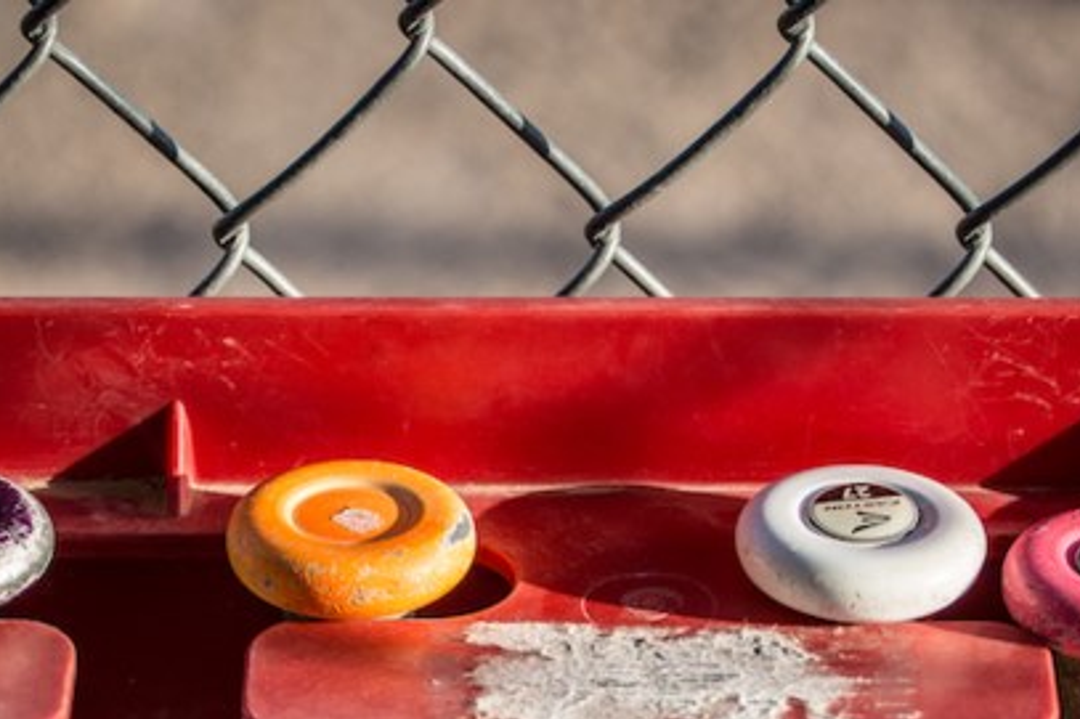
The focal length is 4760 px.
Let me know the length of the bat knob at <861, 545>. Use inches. 2 in.
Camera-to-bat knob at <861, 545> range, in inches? 37 in.
